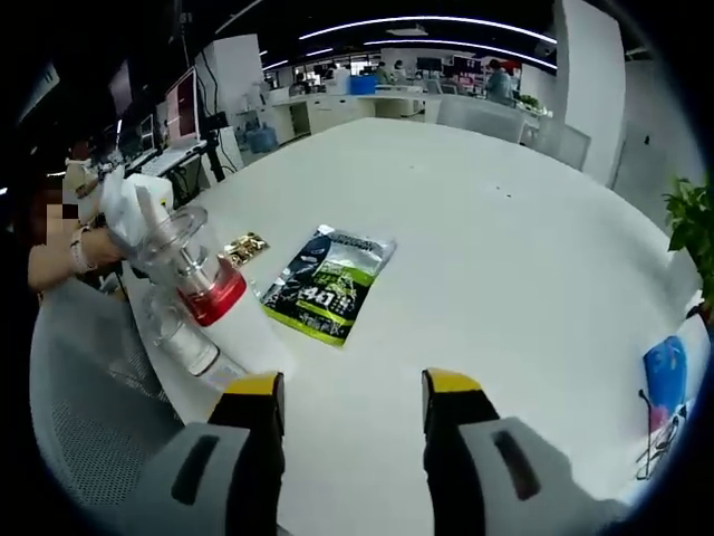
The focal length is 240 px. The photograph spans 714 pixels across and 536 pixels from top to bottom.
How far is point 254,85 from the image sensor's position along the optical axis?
285.2cm

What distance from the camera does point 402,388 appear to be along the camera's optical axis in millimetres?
179

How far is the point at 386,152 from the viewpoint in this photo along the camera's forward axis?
56.8 centimetres

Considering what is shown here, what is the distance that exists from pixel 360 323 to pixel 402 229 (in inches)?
6.31

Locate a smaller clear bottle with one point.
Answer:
[182, 341]

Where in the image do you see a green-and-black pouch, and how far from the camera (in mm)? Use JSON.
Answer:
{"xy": [324, 285], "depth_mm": 263}

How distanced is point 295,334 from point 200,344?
117mm

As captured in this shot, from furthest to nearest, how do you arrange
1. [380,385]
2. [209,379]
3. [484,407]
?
[380,385], [209,379], [484,407]

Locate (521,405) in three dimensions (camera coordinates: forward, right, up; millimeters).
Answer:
(144, 150, -125)

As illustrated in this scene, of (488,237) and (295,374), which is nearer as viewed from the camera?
(295,374)

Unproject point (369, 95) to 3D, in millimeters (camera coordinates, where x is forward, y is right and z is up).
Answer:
(2068, 163, 1890)

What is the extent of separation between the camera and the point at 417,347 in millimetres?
204

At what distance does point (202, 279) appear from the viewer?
0.317 feet

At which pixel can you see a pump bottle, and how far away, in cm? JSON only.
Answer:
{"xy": [192, 266], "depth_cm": 9.1}

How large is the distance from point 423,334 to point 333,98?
288.6 cm

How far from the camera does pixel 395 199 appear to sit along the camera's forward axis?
389 millimetres

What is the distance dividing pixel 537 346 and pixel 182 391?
38.1 centimetres

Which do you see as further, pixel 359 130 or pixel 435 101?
pixel 435 101

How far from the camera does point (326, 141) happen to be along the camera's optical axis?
702 millimetres

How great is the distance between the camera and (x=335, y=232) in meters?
0.33

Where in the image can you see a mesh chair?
(89, 402)

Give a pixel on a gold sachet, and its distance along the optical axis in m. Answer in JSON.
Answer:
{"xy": [245, 248], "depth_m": 0.332}

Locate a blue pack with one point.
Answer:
(666,369)
